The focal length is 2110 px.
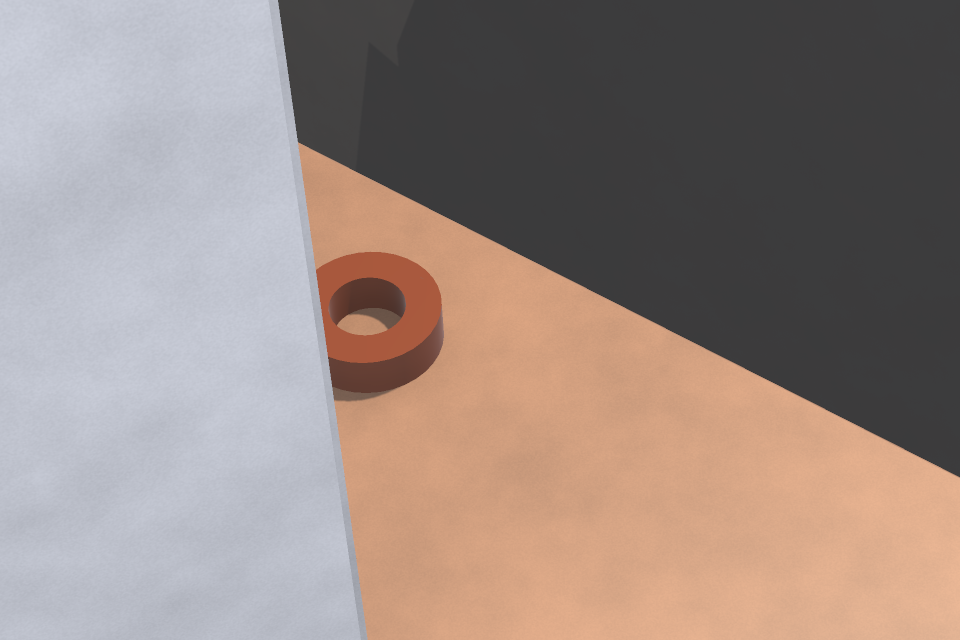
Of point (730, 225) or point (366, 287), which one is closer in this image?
point (366, 287)

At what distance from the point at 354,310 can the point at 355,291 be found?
0.011 meters

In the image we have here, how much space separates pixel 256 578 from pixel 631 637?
247 mm

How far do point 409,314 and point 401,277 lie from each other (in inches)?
0.83

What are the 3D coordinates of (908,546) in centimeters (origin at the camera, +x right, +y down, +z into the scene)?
(16.3, 8.6, 80.4)

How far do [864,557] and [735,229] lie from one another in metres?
0.575

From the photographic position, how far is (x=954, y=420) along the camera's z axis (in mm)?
1344

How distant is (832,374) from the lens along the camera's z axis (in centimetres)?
139.1

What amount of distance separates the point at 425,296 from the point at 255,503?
1.094 ft

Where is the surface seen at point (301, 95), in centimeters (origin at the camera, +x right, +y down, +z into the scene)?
(-13.3, -16.7, 156.7)

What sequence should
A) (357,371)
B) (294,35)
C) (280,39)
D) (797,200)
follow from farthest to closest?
1. (294,35)
2. (797,200)
3. (357,371)
4. (280,39)

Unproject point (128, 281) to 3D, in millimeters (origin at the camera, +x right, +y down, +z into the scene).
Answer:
(-79, -9, 472)

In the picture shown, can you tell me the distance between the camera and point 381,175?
1570 millimetres

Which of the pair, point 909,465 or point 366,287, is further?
point 366,287

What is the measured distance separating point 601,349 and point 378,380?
0.094 metres

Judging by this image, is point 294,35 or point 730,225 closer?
point 730,225

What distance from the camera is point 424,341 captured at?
858 mm

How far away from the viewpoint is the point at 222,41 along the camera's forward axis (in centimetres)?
43.4

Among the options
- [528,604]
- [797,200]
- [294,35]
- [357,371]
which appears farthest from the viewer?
[294,35]

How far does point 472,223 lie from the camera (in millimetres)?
1537

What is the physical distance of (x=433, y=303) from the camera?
0.870 meters

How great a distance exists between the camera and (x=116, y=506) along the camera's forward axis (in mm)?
526

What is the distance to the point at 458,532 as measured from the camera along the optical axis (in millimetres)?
816
